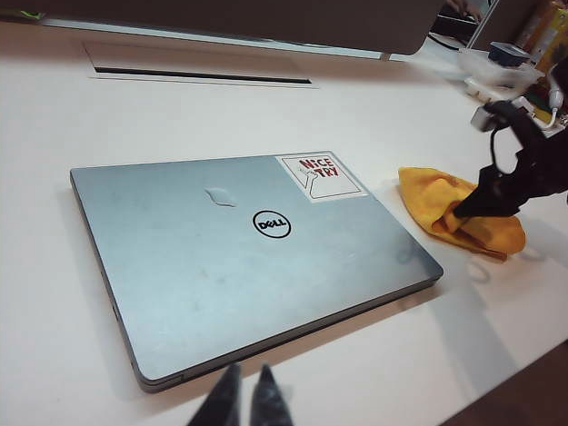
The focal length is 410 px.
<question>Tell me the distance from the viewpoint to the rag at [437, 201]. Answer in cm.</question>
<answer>53.4 cm.</answer>
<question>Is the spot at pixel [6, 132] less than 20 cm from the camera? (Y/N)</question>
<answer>N.</answer>
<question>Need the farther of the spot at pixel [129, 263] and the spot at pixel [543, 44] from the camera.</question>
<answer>The spot at pixel [543, 44].</answer>
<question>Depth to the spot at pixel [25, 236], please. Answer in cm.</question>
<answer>35.0 cm.</answer>
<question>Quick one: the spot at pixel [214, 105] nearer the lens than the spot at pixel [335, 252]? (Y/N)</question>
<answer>N.</answer>
